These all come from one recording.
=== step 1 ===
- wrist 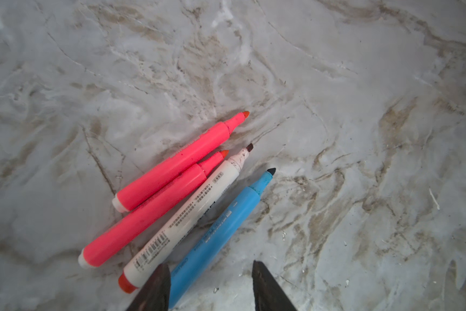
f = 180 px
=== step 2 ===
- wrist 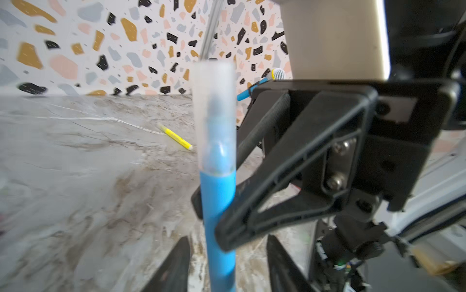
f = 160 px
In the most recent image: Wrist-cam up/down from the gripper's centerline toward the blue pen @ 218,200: Up.
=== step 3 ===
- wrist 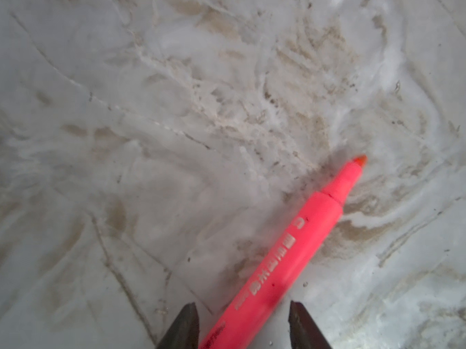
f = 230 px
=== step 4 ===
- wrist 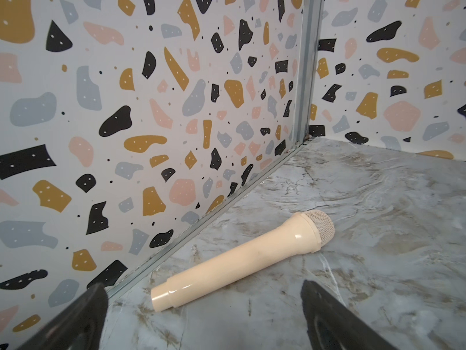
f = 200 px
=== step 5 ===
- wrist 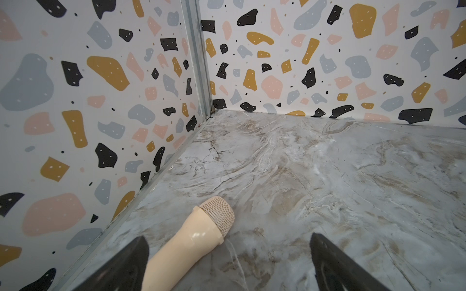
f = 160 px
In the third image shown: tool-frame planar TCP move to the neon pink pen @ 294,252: 2 centimeters to the right and 2 centimeters up.
